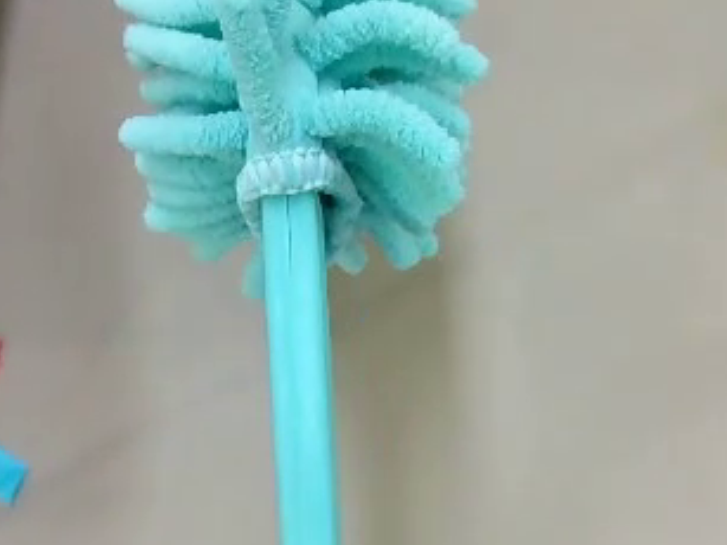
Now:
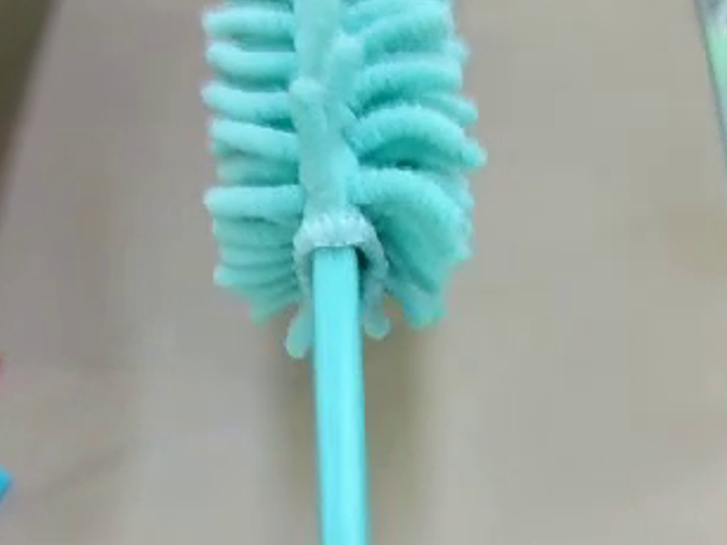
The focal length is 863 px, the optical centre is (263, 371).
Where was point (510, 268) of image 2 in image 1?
[545, 182]
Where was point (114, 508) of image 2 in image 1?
[138, 489]
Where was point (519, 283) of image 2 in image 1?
[557, 197]
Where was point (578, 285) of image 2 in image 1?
[623, 194]
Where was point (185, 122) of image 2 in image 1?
hidden
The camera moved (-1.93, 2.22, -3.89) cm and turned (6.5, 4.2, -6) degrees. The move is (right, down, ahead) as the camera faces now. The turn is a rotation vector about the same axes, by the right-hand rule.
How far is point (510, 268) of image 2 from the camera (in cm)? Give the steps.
Same point in image 1: (545, 182)
Lens distortion: too large to triangulate
Estimated depth ~ 42.8 cm
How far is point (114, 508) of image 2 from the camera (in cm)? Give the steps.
Same point in image 1: (138, 489)
Lens distortion: small
With the camera's turn undone = (138, 489) rotated by (-6.5, -4.2, 6) degrees = (52, 575)
Disparity in y = 575 - 508 = 67 px
Pixels from centre = 575 - 371 = 204 px
Depth = (focal length * move down - pixels from centre * move ahead) / disparity = (863 * 2.22 - 204 * (-3.89)) / 67 = (1915.86 - (-793.56)) / 67 = 2709.42 / 67 = 40.4 cm
